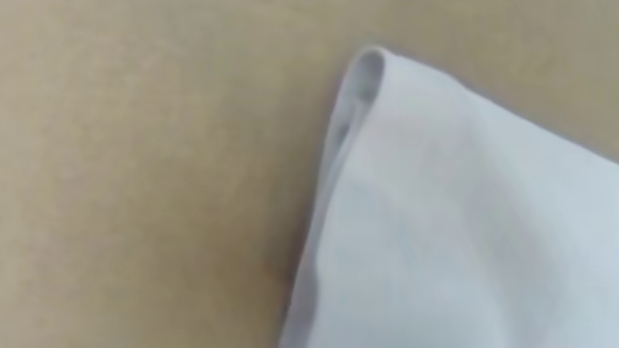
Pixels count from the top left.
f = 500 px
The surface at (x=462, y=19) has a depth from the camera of 17.5cm.
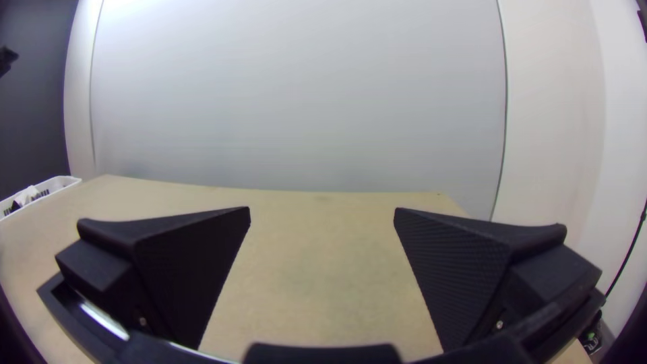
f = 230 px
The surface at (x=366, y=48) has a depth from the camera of 59.6cm.
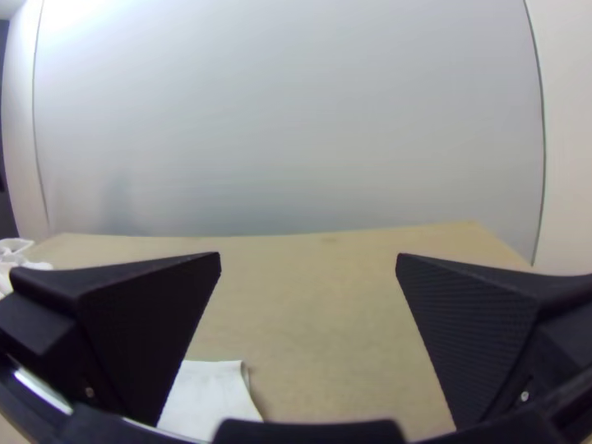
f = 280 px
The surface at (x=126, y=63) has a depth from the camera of 63.1cm.
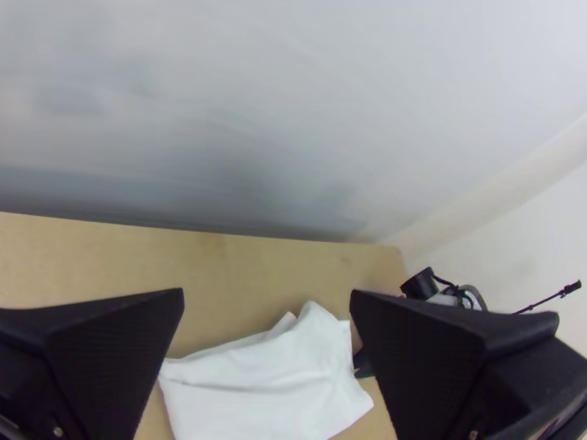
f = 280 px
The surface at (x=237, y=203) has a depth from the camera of 58.7cm.
